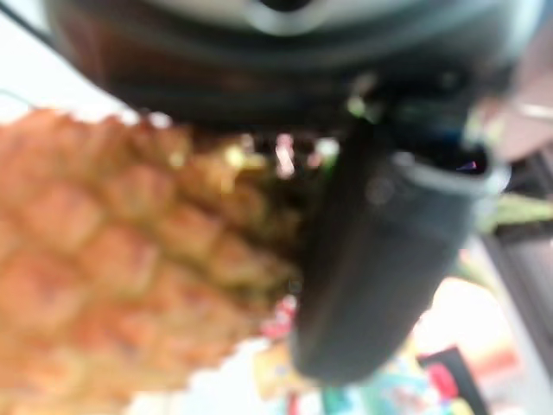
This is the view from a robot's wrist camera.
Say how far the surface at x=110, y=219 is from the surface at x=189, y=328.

About 4.1 cm

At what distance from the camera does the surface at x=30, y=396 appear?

About 6.8 cm

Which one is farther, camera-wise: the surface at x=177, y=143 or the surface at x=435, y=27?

The surface at x=177, y=143

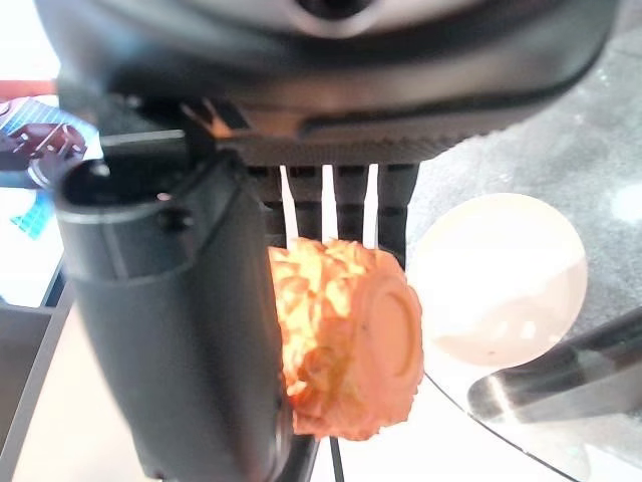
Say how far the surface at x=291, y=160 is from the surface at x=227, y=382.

About 5.4 cm

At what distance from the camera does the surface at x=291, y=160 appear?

About 7.8 cm

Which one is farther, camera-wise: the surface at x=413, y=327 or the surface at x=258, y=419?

The surface at x=413, y=327

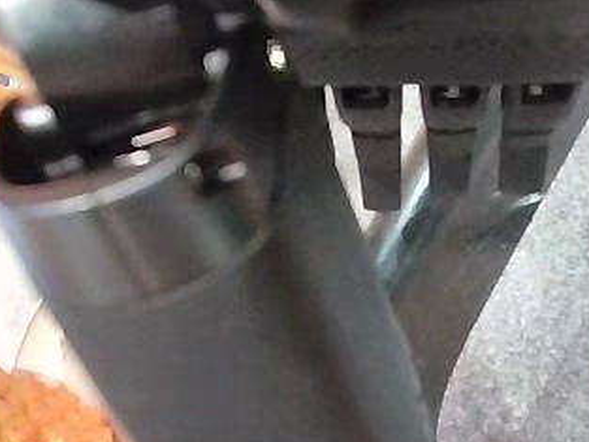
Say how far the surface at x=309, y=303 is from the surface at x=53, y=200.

About 3.1 cm

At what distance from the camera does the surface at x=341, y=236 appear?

About 7.4 cm

